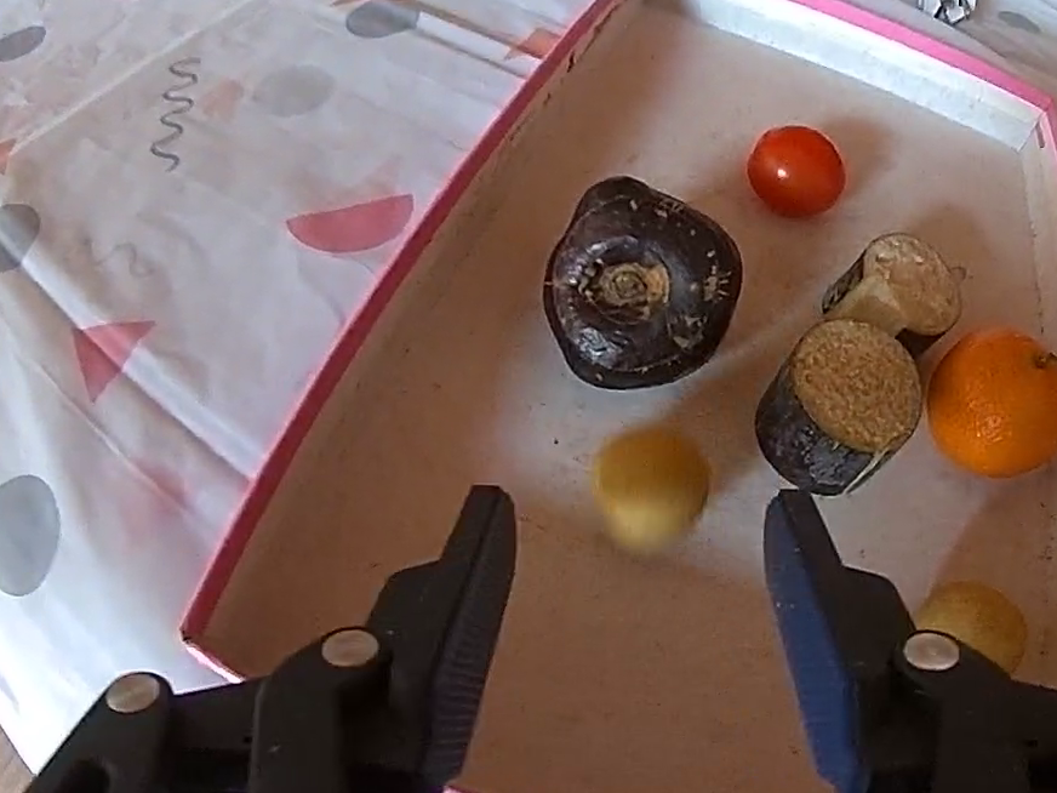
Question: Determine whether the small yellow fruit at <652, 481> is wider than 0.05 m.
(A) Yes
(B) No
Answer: B

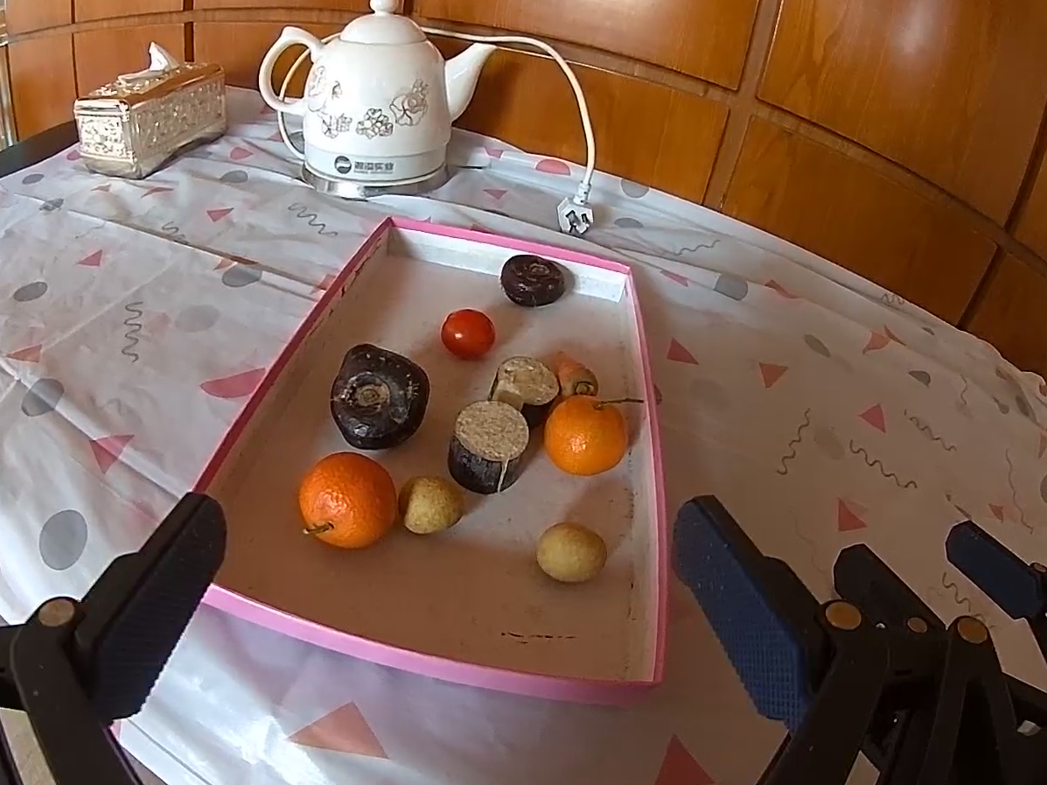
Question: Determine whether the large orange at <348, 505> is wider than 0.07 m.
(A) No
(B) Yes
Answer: A

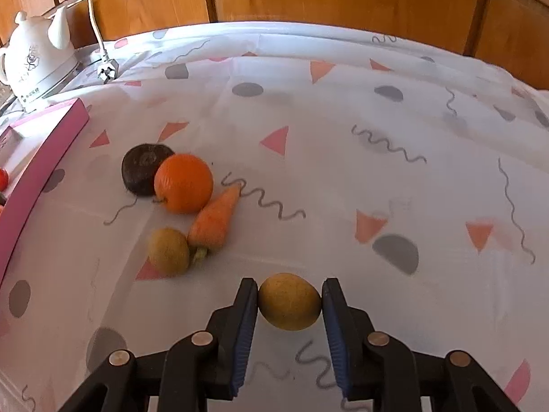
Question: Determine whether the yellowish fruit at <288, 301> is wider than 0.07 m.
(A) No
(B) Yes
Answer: A

